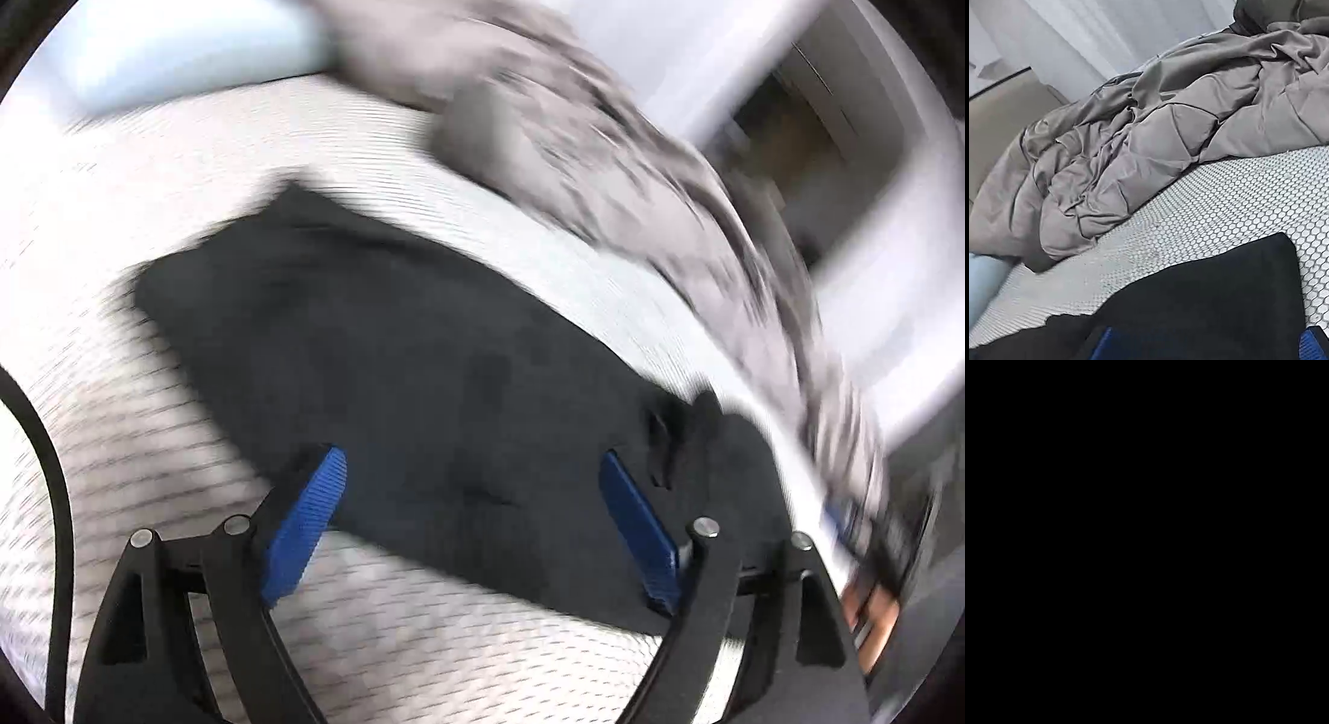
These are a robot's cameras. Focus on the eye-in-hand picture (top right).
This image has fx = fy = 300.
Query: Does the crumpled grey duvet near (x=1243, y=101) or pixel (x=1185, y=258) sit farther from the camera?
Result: The crumpled grey duvet near (x=1243, y=101).
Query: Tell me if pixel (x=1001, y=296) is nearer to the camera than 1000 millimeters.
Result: Yes.
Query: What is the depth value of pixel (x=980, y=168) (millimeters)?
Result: 1273 millimeters.
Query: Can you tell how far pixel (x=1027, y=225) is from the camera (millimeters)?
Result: 690 millimeters.
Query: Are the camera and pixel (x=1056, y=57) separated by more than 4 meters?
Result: No.
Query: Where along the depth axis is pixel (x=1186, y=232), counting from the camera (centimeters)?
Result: 37.5 centimeters.
